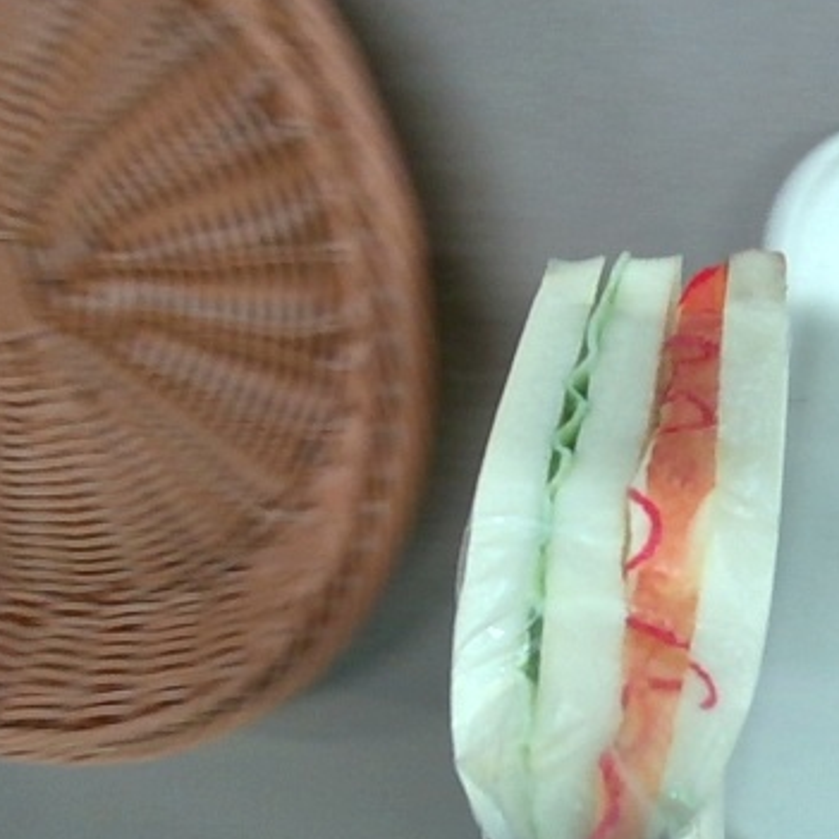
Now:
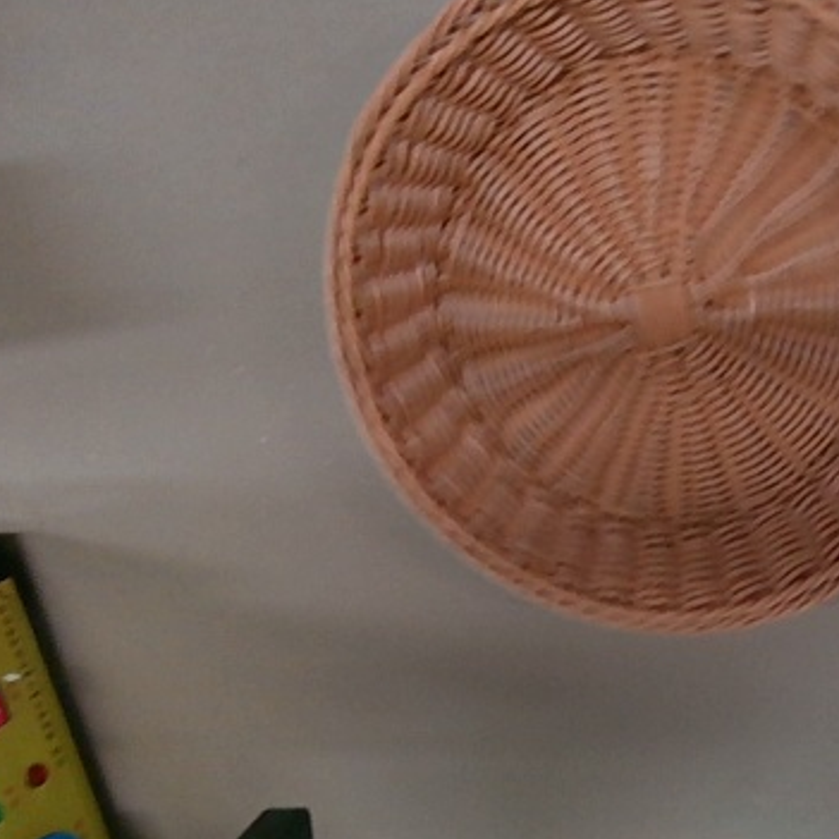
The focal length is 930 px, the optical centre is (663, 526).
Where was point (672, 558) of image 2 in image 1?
[18, 642]
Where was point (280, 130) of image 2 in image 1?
out of view
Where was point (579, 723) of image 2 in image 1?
out of view
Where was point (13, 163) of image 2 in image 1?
out of view
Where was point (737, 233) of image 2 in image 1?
[94, 183]
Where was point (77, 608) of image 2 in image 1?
out of view
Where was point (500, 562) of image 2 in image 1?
out of view
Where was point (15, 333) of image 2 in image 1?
out of view
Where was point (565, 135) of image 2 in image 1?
out of view
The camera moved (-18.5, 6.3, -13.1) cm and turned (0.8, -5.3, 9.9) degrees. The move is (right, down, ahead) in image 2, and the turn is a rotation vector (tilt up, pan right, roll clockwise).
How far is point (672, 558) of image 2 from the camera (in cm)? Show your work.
In image 1: (18, 642)
Lens distortion: small
Without the rotation = (18, 642) rotated by (-0.8, 5.3, -9.9) degrees = (165, 745)
Shift in x = 165 - 672 = -507 px
Pixels from centre = 165 - 663 = -498 px
Depth = (focal length × move right - pixels from centre × move ahead) / shift = (930 × (-18.5) - (-498) × (-13.1)) / (-507) = (-17205 - 6523.8) / (-507) = -23728.8 / (-507) = 46.8 cm
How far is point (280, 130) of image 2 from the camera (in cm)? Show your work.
In image 1: out of view, so can't triangulate
Depth ≈ 43.1 cm
